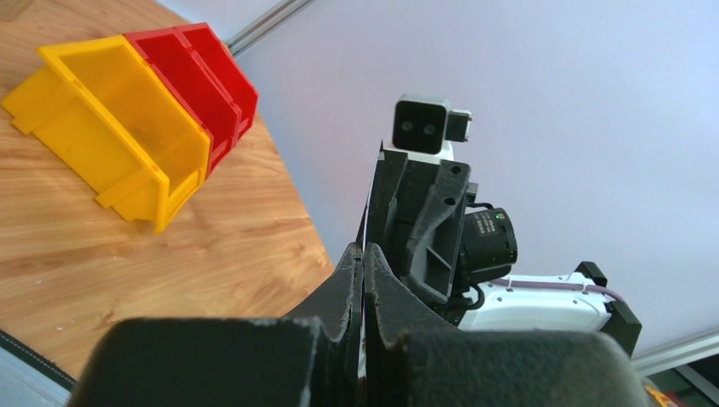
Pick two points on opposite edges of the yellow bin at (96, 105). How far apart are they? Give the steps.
Actual size ≈ 13.1 cm
Edge pixels: (73, 169), (157, 77)
Size in pixels = √((157 - 73)² + (169 - 77)²) = 125 px
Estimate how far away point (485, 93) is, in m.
0.745
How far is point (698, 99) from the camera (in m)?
0.652
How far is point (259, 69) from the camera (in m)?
0.880
